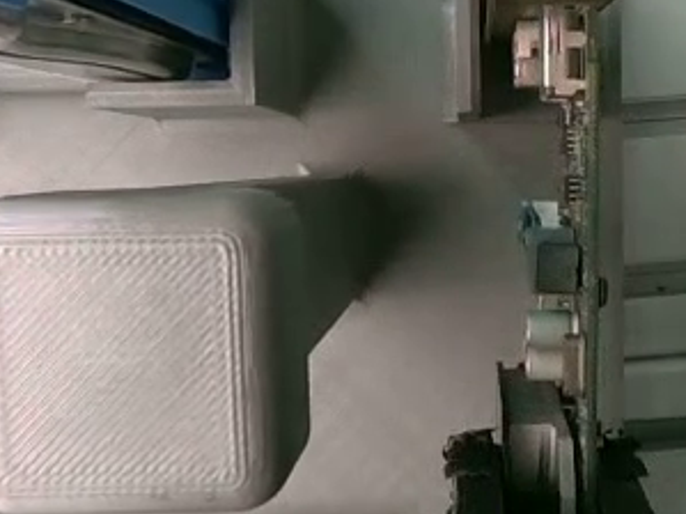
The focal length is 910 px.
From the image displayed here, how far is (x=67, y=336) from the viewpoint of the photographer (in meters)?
0.083

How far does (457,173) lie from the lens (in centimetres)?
21.6

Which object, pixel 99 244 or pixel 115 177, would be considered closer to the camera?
pixel 99 244

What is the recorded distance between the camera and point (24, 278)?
0.273 ft

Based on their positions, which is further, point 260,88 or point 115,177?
point 115,177

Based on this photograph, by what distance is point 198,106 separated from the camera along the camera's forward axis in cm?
18.6

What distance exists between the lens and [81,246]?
82 millimetres

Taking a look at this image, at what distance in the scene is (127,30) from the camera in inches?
5.75

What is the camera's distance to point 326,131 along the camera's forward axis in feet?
0.722

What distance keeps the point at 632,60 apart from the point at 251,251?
159 millimetres

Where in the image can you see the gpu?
(581,223)

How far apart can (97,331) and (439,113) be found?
0.478 feet

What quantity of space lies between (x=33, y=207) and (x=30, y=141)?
155mm

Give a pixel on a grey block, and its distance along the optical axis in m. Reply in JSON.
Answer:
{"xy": [131, 347], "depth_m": 0.082}

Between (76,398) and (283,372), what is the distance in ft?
0.058

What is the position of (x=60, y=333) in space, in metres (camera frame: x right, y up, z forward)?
(-0.024, -0.006, 0.083)

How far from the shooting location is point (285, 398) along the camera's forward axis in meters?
0.086

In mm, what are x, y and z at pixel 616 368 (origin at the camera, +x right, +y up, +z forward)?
(67, -27, 215)

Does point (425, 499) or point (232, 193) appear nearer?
point (232, 193)
